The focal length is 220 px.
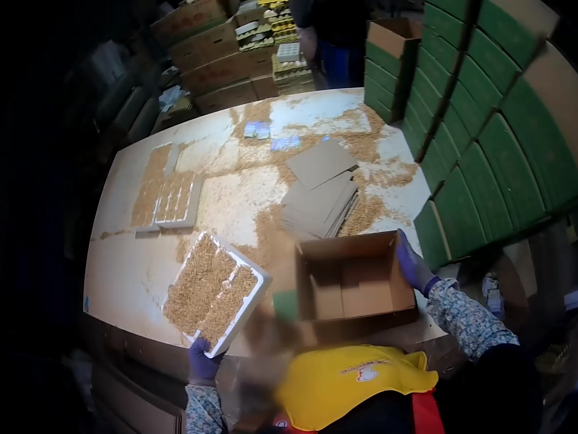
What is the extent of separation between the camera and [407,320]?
566mm

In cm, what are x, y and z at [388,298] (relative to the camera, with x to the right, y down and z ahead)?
(29.6, 24.5, 58.6)

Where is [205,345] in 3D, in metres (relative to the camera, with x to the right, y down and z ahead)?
(-0.190, 0.289, 0.412)

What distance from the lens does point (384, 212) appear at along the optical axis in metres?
0.742

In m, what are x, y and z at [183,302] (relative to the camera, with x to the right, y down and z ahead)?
(-0.241, 0.196, 0.440)

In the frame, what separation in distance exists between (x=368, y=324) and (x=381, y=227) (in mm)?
332

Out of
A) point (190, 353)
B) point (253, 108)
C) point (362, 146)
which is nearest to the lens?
point (190, 353)

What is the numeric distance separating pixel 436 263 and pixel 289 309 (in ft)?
1.515

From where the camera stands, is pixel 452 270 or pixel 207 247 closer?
pixel 207 247

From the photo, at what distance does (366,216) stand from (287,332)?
0.469 metres

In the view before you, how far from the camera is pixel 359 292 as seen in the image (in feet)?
1.997

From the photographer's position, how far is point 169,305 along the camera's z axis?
1.450 ft

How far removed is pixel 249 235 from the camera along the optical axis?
0.812 meters

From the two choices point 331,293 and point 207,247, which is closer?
point 207,247

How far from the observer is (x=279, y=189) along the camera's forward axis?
2.834 ft

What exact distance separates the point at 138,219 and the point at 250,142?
65.9 cm

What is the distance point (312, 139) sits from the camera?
3.025ft

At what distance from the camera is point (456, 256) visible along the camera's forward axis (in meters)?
0.452

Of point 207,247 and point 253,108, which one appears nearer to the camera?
point 207,247

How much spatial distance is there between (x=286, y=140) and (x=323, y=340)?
0.813 m

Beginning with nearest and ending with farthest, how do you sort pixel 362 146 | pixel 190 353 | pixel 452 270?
pixel 190 353 → pixel 452 270 → pixel 362 146

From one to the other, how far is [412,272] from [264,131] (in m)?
0.873

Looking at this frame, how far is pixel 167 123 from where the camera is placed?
2029 mm
